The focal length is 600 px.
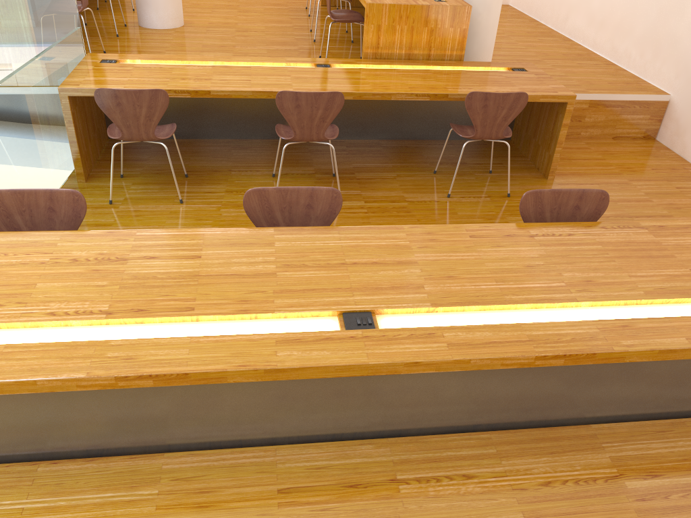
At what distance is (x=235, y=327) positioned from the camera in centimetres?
179

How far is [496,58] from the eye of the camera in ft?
17.9

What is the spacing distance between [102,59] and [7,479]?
10.1ft

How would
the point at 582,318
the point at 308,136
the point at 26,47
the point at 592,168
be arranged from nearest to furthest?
the point at 582,318 < the point at 308,136 < the point at 26,47 < the point at 592,168

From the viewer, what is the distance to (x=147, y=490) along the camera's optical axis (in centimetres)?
164

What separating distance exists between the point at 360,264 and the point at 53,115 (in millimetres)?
2485

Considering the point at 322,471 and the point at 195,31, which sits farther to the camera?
the point at 195,31

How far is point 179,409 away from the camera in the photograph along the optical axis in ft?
5.51

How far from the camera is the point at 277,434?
70.4 inches

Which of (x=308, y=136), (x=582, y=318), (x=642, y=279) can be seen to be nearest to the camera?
(x=582, y=318)

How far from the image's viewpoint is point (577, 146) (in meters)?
4.76

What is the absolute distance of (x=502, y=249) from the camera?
221 cm

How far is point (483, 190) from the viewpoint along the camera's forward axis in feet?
13.1

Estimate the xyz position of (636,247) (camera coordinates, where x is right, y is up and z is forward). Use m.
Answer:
(1.11, 0.04, 2.28)

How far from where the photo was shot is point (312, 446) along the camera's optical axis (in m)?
1.80

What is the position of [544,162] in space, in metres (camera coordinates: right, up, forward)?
(1.41, 0.68, 4.24)

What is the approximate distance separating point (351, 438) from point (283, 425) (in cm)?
22

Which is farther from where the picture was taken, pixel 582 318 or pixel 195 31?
pixel 195 31

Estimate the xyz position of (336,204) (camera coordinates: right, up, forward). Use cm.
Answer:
(-4, 22, 238)

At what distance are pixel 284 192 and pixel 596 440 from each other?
1.40m

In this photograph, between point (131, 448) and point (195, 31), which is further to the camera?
point (195, 31)

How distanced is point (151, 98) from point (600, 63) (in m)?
4.19

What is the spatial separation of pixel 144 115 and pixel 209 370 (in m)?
2.16
